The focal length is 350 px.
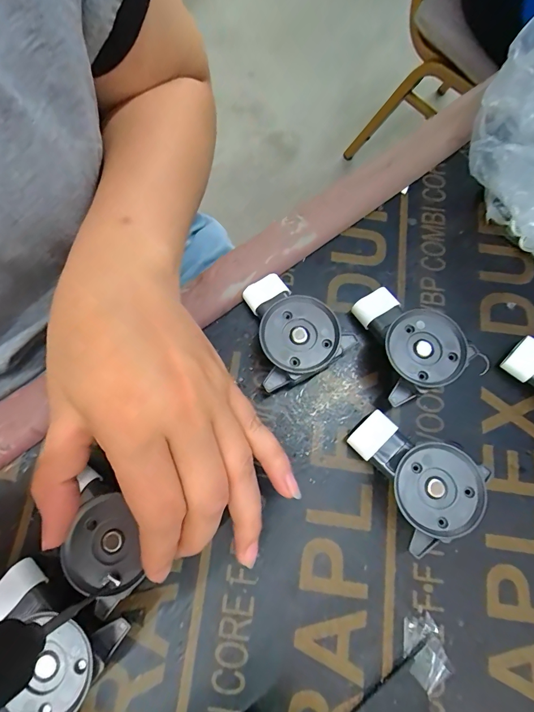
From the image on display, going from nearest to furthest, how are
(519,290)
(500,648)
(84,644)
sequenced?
(84,644) < (500,648) < (519,290)

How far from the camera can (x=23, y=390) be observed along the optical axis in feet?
0.652

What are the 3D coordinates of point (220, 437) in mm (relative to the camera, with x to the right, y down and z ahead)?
(-20, 35, 153)

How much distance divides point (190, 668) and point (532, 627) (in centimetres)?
17.5

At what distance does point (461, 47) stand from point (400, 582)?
0.893 m

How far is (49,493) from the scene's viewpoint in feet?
0.500

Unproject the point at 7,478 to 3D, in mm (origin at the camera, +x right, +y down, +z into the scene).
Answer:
(-143, 67, 194)

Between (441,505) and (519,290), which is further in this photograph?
(519,290)

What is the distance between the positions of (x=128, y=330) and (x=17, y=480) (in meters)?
0.120

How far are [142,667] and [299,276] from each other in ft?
0.747

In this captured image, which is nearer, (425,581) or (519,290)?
(425,581)

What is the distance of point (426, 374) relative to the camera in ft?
0.613

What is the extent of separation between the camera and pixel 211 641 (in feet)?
0.582

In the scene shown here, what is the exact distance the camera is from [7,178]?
159 mm

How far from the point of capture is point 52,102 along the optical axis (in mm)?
166

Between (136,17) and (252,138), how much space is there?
1.283 metres

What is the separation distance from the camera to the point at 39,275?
0.206 metres

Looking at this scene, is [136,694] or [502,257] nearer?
[136,694]

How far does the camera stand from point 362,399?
0.689 feet

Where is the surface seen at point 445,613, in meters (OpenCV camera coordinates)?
(0.093, 0.134, 0.183)

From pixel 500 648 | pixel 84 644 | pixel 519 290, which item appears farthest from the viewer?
pixel 519 290

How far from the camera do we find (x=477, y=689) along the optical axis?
0.575 ft

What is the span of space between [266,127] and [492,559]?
1.421 meters
